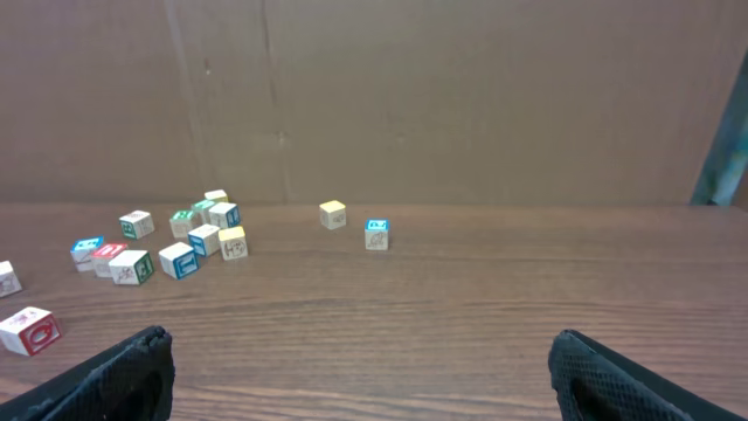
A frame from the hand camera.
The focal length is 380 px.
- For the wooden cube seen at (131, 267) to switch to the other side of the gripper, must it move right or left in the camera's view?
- right
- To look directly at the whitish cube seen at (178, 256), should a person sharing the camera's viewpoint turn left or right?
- left
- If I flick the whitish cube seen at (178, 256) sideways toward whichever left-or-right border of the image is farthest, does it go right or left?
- right
